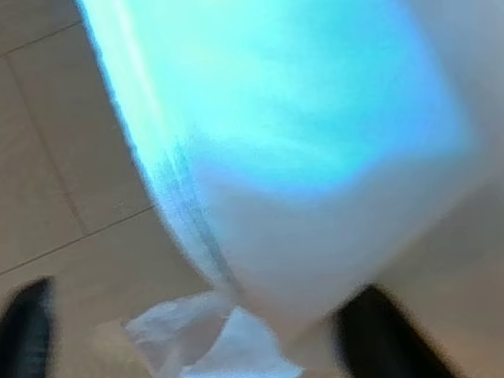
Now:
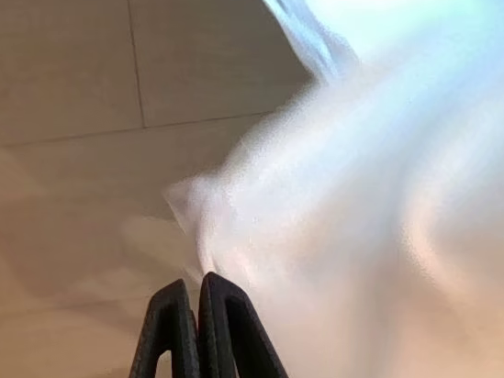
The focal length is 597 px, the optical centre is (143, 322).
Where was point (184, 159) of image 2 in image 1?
[135, 254]
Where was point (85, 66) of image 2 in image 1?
[5, 193]
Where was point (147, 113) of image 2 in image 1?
[83, 220]
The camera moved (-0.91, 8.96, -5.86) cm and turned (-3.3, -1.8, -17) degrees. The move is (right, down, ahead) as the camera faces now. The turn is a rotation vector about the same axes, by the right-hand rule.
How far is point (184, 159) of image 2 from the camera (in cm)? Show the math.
Same point in image 1: (135, 254)
Lens distortion: small
With the camera's turn undone = (135, 254) rotated by (3.3, 1.8, 17) degrees = (179, 223)
Parallax in y = 223 - 159 = 64 px
Pixels from centre = 223 - 322 = -99 px
Depth = (focal length × move down - pixels from centre × move ahead) / parallax = (597 × 8.96 - (-99) × (-5.86)) / 64 = (5349.12 - 580.14) / 64 = 4768.98 / 64 = 74.5 cm
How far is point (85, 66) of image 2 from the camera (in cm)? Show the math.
Same point in image 1: (5, 193)
Lens distortion: small
With the camera's turn undone = (5, 193) rotated by (3.3, 1.8, 17) degrees = (71, 125)
Parallax in y = 125 - 66 = 59 px
Pixels from centre = 125 - 322 = -197 px
Depth = (focal length × move down - pixels from centre × move ahead) / parallax = (597 × 8.96 - (-197) × (-5.86)) / 59 = (5349.12 - 1154.42) / 59 = 4194.7 / 59 = 71.1 cm
